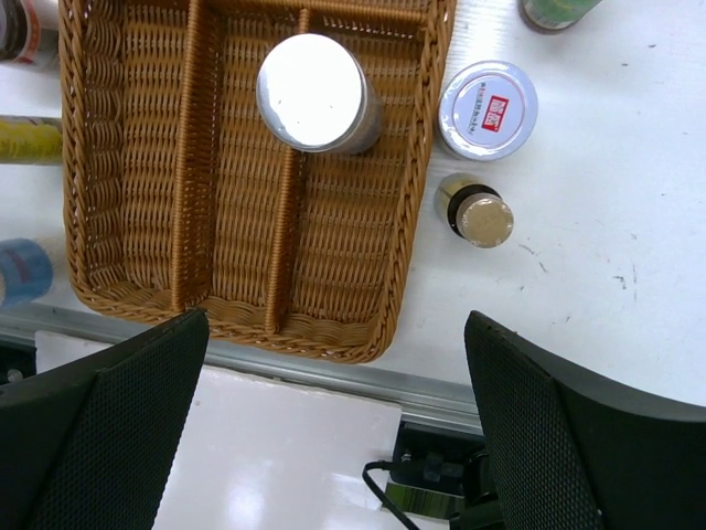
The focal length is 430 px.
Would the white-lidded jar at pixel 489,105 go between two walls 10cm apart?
Yes.
